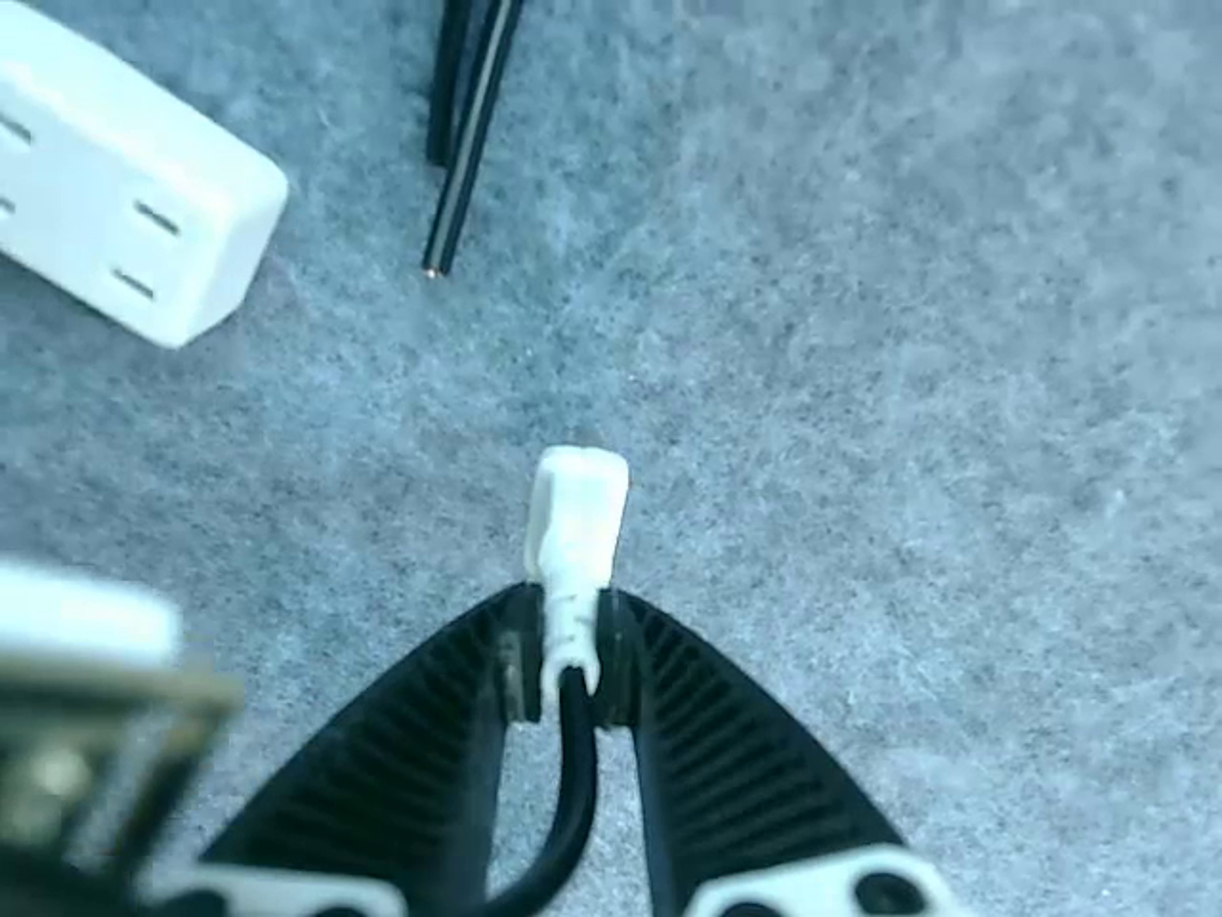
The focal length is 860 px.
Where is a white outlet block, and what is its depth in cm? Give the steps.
Location: (115, 191)
Edges: (44, 278), (161, 86)
Size in pixels = √((161 − 44)² + (278 − 86)²) = 225 px
Physical size ≈ 3.4 cm
Distance = focal length × physical size ÷ size in pixels = 860 × 3.4 ÷ 225 = 13.0 cm
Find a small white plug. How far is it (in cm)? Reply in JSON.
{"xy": [575, 526], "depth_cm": 13.9}
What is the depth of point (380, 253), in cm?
14.6
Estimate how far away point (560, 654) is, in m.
0.12
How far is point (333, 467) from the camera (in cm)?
15.9
